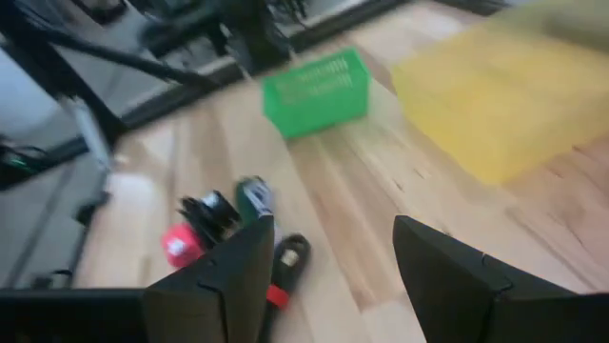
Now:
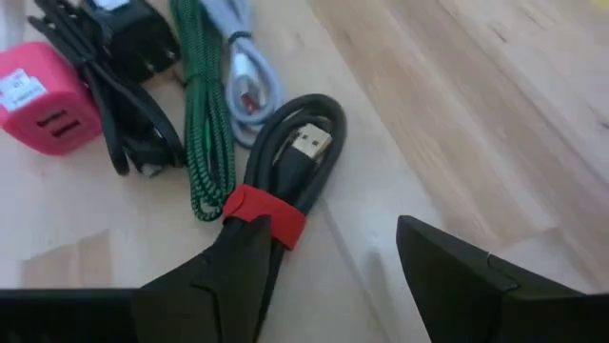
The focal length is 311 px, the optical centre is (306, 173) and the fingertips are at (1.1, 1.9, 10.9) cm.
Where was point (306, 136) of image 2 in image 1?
[286, 257]
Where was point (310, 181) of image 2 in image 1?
[290, 278]
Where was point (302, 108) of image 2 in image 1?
[286, 243]
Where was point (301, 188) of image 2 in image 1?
[286, 280]
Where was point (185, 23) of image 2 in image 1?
[241, 205]
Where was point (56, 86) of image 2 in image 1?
[189, 243]
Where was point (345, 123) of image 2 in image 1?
[310, 248]
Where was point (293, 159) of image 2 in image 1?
[280, 267]
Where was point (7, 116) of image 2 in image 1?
[171, 257]
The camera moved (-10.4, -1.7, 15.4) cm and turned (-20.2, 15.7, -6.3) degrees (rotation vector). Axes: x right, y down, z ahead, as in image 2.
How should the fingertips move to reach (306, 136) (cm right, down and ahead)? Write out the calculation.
In image 1: (286, 257)
Lens distortion: small
Corrected for the turn = (286, 257) rotated by (20.2, -15.7, 6.3) degrees = (194, 139)
Shift in x = 194 - 306 = -112 px
Pixels from centre = 194 - 306 = -112 px
Depth = (focal length × move right - pixels from centre × move ahead) / shift = (311 × (-10.4) - (-112) × 15.4) / (-112) = (-3234.4 - (-1724.8)) / (-112) = -1509.6 / (-112) = 13.5 cm
Right of the camera = (x - centre x) × depth / focal length = (306 - 306) × 13.5 / 311 = 0.0 cm
Down from the camera = (y - centre y) × depth / focal length = (136 - 173) × 13.5 / 311 = -1.6 cm
Offset = (right, down, depth) - fingertips = (0.0, -1.6, 13.5) - (1.1, 1.9, 10.9) = (-1.1, -3.5, 2.6) cm
Would closing now pinch that exact spot? no
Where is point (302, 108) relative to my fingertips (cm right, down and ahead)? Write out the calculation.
In image 1: (286, 243)
Lens distortion: small
Corrected for the turn = (286, 243) rotated by (20.2, -15.7, 6.3) degrees = (195, 125)
Shift in x = 195 - 302 = -107 px
Pixels from centre = 195 - 306 = -111 px
Depth = (focal length × move right - pixels from centre × move ahead) / shift = (311 × (-10.4) - (-111) × 15.4) / (-107) = (-3234.4 - (-1709.4)) / (-107) = -1525 / (-107) = 14.3 cm
Right of the camera = (x - centre x) × depth / focal length = (302 - 306) × 14.3 / 311 = -0.2 cm
Down from the camera = (y - centre y) × depth / focal length = (108 - 173) × 14.3 / 311 = -3.0 cm
Offset = (right, down, depth) - fingertips = (-0.2, -3.0, 14.3) - (1.1, 1.9, 10.9) = (-1.3, -4.9, 3.4) cm
Would closing now pinch that exact spot? no
